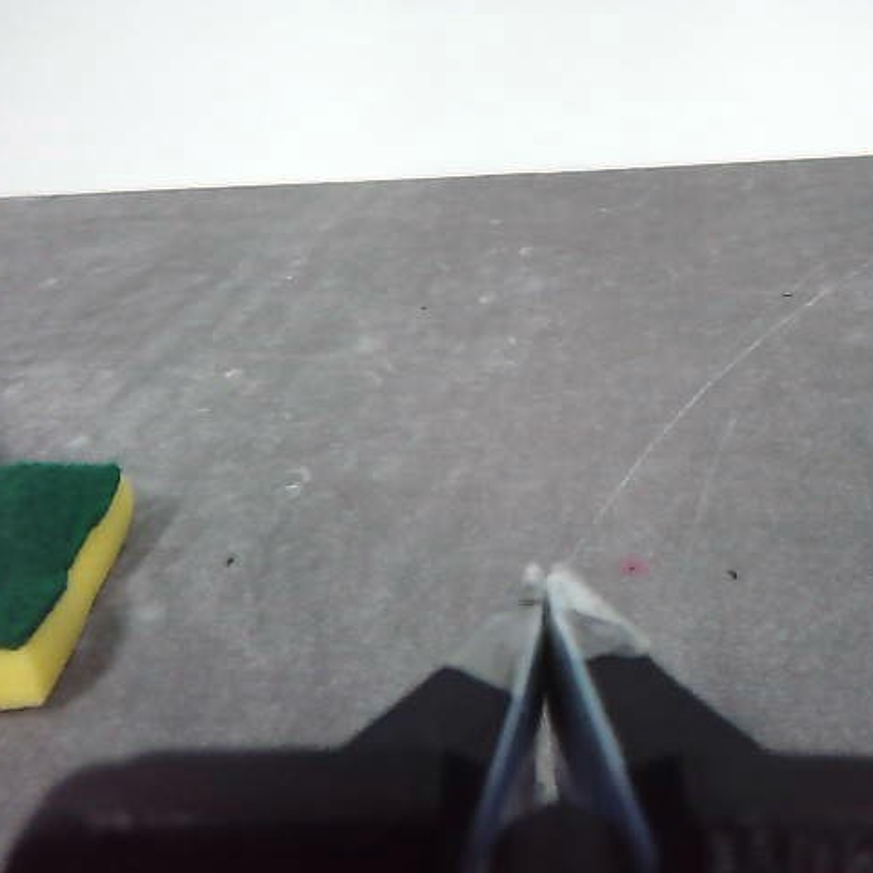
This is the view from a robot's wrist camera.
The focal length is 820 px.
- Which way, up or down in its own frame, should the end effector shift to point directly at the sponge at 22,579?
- down
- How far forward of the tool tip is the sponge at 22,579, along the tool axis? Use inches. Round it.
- 5 inches
